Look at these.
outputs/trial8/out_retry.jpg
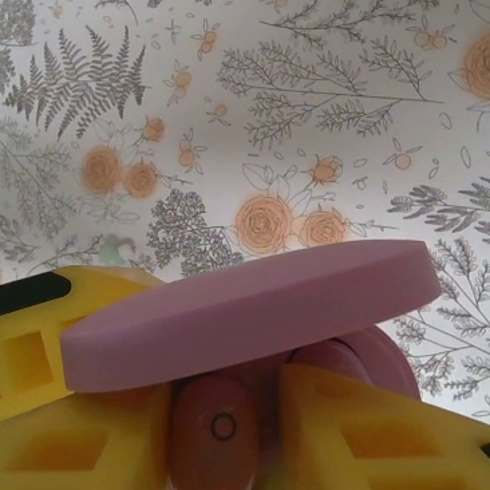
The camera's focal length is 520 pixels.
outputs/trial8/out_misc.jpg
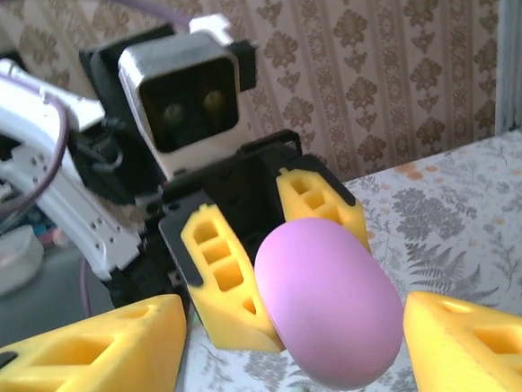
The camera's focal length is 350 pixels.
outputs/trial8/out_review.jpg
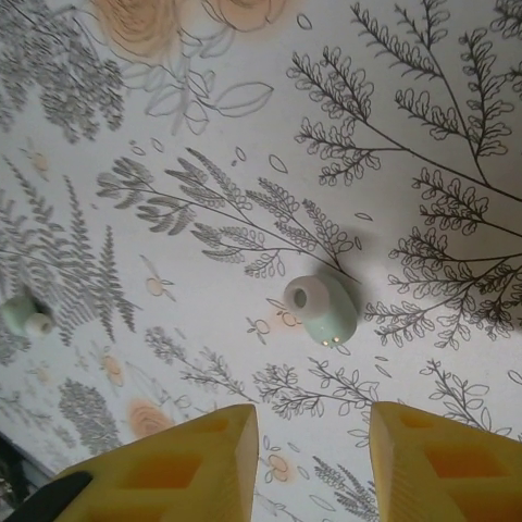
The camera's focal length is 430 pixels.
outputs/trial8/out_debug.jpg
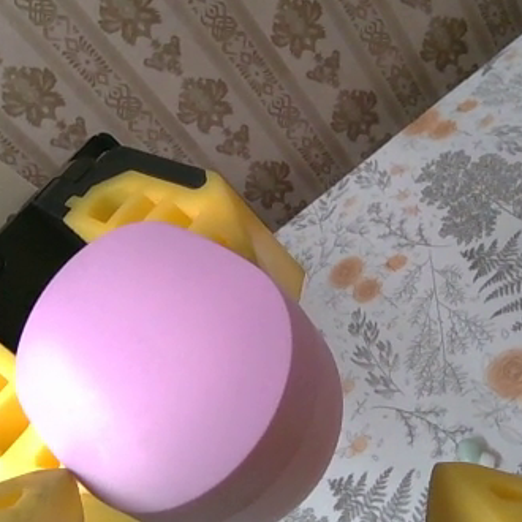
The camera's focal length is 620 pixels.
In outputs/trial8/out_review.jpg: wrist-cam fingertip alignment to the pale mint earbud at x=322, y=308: Right 0 cm, up 1 cm
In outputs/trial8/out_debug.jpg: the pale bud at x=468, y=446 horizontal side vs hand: Right
